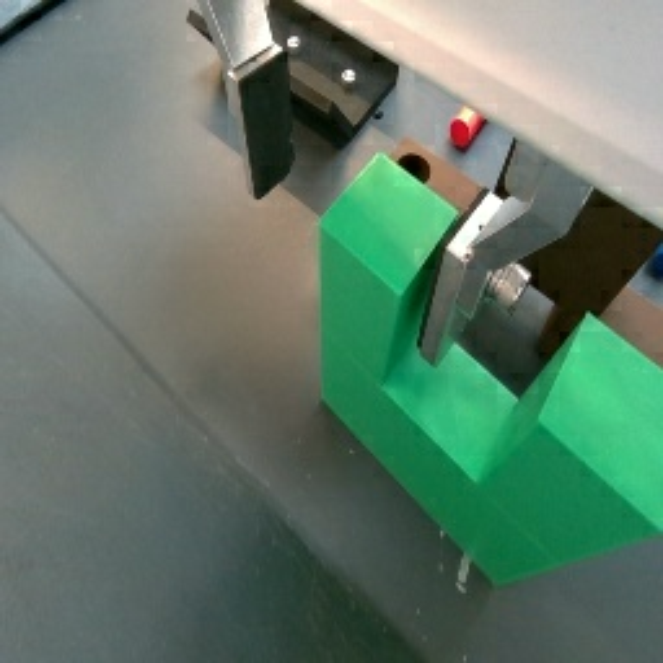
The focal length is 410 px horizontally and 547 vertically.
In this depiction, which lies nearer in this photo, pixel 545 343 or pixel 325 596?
pixel 325 596

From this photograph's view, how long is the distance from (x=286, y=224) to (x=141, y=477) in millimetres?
140

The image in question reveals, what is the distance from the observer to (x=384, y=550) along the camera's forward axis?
7.01 inches

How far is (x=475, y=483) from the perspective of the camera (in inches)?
5.37

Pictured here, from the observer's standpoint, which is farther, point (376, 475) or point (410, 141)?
point (410, 141)

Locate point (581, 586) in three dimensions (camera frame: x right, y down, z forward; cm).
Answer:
(11.1, 8.2, 17.2)

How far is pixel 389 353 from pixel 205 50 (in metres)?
0.28

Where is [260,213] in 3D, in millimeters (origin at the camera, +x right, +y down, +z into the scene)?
(-40, -55, 251)

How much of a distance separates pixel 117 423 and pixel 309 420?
0.09 m

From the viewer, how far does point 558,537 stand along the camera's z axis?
117 millimetres

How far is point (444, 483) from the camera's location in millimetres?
154

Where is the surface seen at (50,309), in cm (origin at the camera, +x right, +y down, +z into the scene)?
(-13.6, -0.8, 19.9)

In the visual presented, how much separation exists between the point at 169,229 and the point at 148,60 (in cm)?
13.4

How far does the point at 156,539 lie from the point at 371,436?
9.2 cm

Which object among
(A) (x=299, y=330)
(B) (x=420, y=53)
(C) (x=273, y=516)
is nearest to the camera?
(B) (x=420, y=53)

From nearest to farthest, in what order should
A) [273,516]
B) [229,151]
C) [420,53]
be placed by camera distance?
[420,53] < [273,516] < [229,151]

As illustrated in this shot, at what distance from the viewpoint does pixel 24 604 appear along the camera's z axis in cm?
10.8

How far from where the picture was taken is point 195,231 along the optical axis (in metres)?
0.25

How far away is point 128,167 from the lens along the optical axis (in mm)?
267

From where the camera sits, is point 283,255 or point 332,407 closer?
point 332,407

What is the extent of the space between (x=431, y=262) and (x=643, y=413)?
59mm

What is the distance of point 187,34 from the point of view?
323 millimetres

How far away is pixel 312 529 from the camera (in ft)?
0.60
